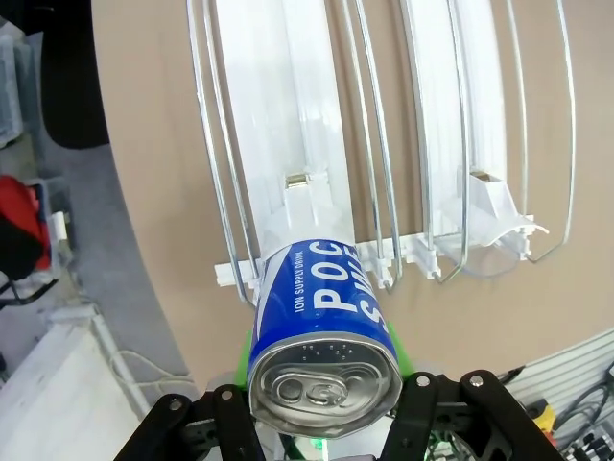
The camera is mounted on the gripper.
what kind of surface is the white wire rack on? a plain tan tabletop
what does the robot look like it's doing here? handling a drink can at a rack
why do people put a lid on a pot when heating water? The lid keeps heat in, so the water boils faster.
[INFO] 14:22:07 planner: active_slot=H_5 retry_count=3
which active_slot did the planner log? The active slot was H_5.
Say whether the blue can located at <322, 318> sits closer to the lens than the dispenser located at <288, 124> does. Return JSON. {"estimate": true}
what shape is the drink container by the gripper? It's a cylinder.
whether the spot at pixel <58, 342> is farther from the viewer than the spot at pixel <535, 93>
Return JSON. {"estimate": true}
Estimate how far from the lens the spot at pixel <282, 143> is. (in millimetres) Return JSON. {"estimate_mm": 207}
